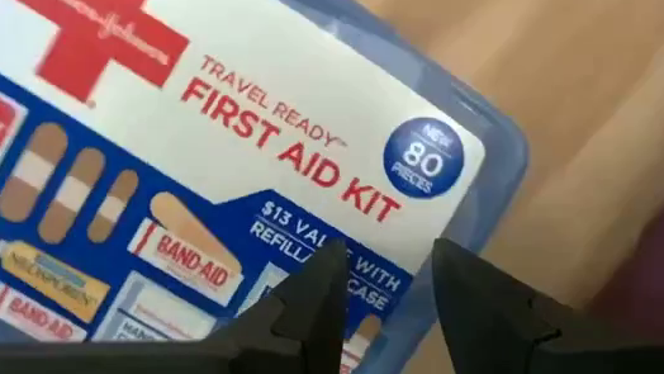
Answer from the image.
Tell me the distance from the viewpoint to the point at column 536, row 85. Report lengths in centimetres. A rough figure will do. 15 centimeters
please estimate depth for the point at column 594, row 24
Report lengths in centimetres. A rough figure will do. 15 centimeters
Distance of the point at column 653, row 29 from the lens? Report lengths in centimetres. A rough figure will do. 15 centimeters
Guess how far the point at column 95, row 332 is from the lens. Report lengths in centimetres. A rough figure will do. 14 centimeters
please estimate depth for the point at column 332, row 304
Report lengths in centimetres. A rough figure will do. 8 centimeters
Measured from the camera, is the point at column 453, row 5 farther than the point at column 281, row 368? Reply YES or NO. YES
